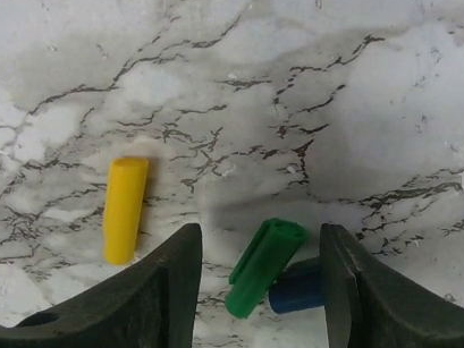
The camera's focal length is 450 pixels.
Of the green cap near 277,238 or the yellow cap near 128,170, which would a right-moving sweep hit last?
the green cap
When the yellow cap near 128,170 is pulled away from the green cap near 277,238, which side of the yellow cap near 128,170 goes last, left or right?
right
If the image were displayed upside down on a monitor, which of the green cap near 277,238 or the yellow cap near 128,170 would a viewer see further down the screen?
the yellow cap
